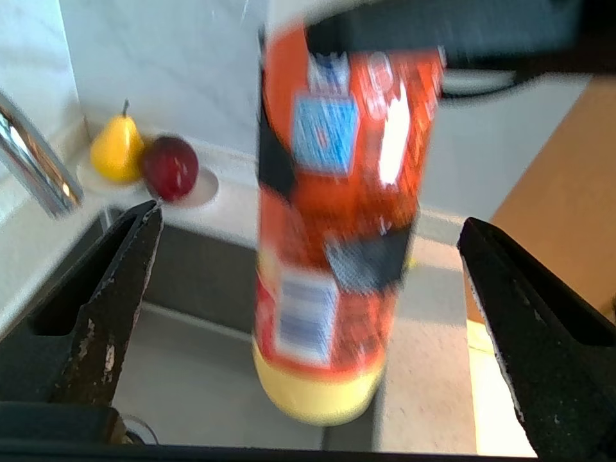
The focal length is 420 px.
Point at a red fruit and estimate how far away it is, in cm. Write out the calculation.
Location: (169, 156)
Edges: (156, 139), (184, 196)
Size in the image = sqrt((184 - 156)^2 + (196 - 139)^2) = 64 px
True size: about 8.1 cm
Depth = focal length * true size / size in the image = 420 * 8.1 / 64 = 53.2 cm
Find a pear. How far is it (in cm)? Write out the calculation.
Location: (118, 145)
Edges: (90, 155), (140, 136)
Size in the image = sqrt((140 - 90)^2 + (155 - 136)^2) = 53 px
True size: about 7.1 cm
Depth = focal length * true size / size in the image = 420 * 7.1 / 53 = 56.3 cm
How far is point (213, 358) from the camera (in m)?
0.672
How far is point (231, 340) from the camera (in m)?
0.691
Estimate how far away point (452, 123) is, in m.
0.485
